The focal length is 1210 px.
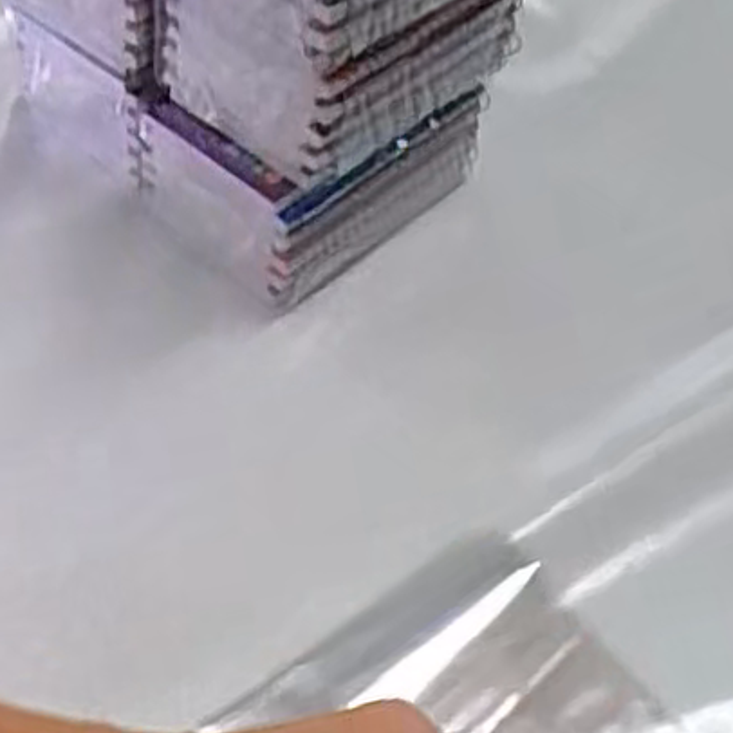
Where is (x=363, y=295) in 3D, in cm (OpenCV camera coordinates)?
(-0.2, -3.2, 54.1)

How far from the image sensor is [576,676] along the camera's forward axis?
415 mm

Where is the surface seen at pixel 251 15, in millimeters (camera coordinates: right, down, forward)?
(-43, -130, 440)

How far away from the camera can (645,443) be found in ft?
1.609

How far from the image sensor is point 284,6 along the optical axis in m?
0.426

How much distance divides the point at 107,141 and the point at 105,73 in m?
0.034

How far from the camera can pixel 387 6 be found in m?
0.440

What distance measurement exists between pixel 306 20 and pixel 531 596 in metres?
0.216

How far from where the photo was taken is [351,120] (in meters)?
0.469

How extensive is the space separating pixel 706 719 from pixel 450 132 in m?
0.269

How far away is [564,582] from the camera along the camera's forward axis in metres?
0.429

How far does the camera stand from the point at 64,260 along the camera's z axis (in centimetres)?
54.3

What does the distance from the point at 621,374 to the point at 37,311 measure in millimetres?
250

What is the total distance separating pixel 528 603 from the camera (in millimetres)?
420

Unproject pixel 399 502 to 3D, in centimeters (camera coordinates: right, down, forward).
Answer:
(1.2, 5.0, 45.2)

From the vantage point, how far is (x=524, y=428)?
1.585ft
